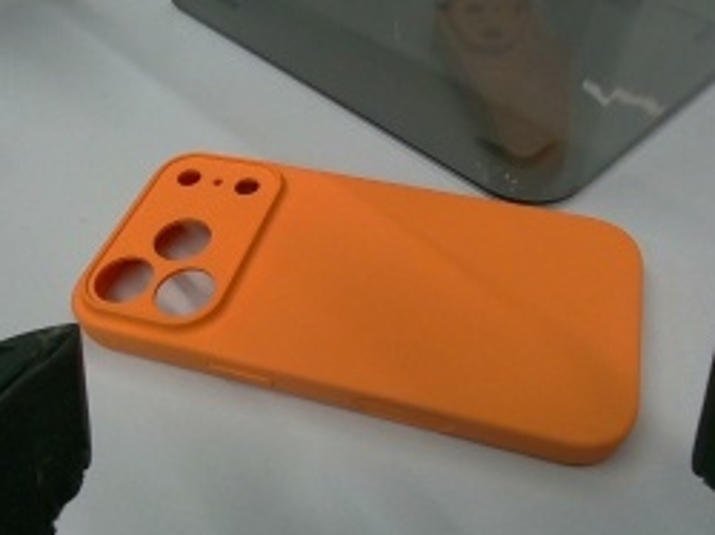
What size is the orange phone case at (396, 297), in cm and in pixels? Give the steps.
True span: about 14.7 cm
Edges: (115, 230), (638, 355)
Apparent span = sqrt((638 - 115)^2 + (355 - 230)^2) = 538 px
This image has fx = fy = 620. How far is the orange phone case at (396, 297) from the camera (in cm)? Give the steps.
Distance from the camera = focal length * true span / apparent span = 620 * 14.7 / 538 = 16.9 cm
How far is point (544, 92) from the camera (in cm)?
18.5
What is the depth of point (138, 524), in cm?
14.7
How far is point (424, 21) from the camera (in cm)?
24.8
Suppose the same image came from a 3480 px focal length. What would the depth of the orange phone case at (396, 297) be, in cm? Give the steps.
Distance from the camera = focal length * true span / apparent span = 3480 * 14.7 / 538 = 95.1 cm
